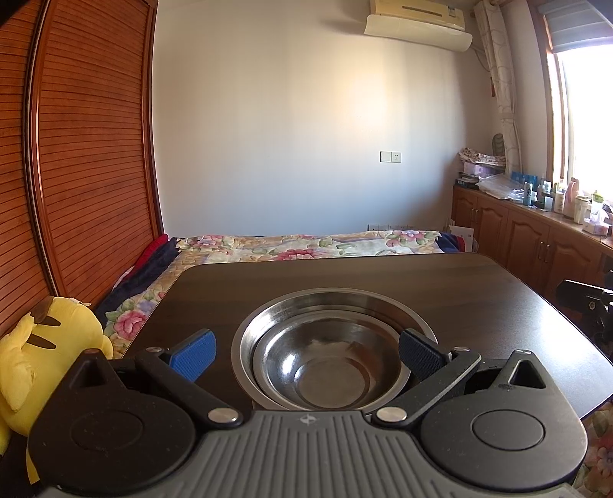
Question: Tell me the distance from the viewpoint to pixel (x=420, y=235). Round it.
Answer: 1.5 metres

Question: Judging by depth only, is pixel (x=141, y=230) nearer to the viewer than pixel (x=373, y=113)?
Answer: yes

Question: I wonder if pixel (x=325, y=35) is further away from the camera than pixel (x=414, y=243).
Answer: yes

